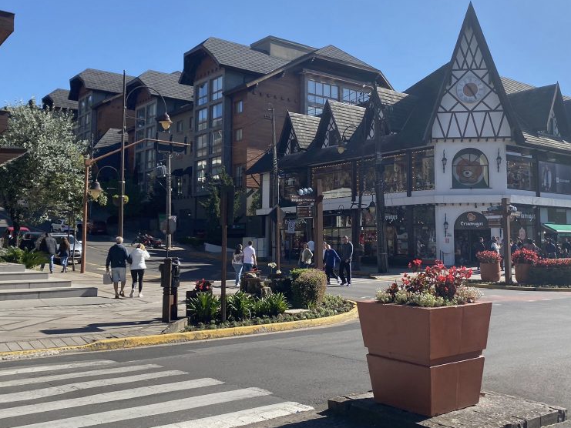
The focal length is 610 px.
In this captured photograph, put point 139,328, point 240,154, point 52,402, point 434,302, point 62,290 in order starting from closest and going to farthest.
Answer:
point 434,302 → point 52,402 → point 139,328 → point 62,290 → point 240,154

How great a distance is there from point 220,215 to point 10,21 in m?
12.5

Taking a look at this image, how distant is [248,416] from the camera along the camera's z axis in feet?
18.7

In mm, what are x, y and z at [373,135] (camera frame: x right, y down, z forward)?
(5838, -5251, 39846)

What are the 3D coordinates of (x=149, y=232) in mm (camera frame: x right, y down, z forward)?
(-13699, 1867, 62116)

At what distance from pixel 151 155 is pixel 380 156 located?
44.8 meters

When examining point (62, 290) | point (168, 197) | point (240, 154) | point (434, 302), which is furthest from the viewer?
point (240, 154)

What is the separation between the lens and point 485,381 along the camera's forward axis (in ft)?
22.8

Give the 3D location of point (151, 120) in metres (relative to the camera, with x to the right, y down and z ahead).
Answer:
(-15.06, -10.58, 68.94)

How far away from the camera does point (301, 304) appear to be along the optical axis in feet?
48.2

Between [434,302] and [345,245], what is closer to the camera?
[434,302]

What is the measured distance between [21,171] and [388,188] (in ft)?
69.6

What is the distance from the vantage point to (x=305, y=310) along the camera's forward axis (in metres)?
14.3

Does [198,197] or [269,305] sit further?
[198,197]

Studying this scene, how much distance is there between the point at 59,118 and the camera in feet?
123

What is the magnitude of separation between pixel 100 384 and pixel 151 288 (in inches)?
595

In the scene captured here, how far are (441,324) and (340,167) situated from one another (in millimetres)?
36407

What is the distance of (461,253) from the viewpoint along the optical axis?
34743 mm

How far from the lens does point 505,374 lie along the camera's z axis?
731 centimetres

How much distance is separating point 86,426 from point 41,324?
8.06m

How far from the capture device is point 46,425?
5.58m

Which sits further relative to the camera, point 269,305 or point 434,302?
point 269,305

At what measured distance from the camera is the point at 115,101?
7711 centimetres
